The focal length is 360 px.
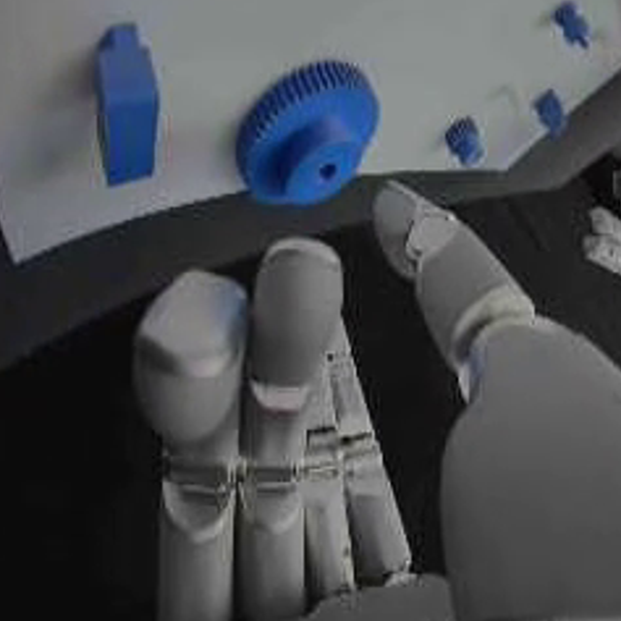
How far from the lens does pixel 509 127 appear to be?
0.793ft

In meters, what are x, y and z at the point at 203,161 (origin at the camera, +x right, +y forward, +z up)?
(-0.044, 0.139, 0.047)

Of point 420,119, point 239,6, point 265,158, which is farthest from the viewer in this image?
point 420,119

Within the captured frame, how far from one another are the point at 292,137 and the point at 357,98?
0.027 m

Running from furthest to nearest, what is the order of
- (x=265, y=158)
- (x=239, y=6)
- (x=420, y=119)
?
(x=420, y=119)
(x=265, y=158)
(x=239, y=6)

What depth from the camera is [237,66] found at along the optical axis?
110 mm

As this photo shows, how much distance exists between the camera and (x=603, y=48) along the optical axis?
0.171 m

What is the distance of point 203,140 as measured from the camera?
0.129 meters

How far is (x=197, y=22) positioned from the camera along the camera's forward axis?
90 millimetres

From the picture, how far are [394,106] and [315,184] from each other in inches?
2.31

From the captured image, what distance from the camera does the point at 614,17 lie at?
0.140 metres

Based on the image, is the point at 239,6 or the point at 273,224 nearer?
the point at 239,6

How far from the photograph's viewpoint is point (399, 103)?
16.7cm

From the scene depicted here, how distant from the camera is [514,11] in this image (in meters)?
0.129

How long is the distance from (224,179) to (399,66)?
0.279 ft

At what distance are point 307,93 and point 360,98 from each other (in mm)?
22

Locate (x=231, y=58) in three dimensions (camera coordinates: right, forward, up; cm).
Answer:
(-2.8, 10.6, 6.4)

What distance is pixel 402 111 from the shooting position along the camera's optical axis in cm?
17.4

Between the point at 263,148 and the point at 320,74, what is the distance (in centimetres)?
3.0

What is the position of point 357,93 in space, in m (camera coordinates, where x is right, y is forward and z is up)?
(0.015, 0.128, 0.067)

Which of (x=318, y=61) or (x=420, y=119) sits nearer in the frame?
(x=318, y=61)

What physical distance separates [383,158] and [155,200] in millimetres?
132

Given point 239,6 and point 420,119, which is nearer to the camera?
point 239,6
